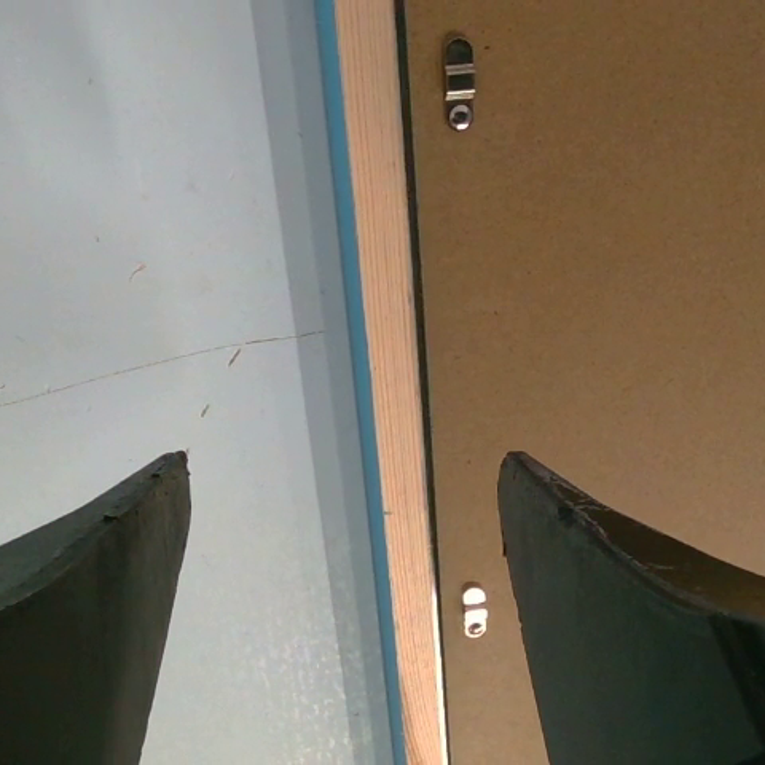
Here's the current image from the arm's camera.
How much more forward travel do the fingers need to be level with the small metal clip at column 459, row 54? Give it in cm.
11.1 centimetres

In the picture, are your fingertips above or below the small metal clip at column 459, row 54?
Below

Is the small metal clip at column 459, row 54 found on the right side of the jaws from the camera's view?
Yes

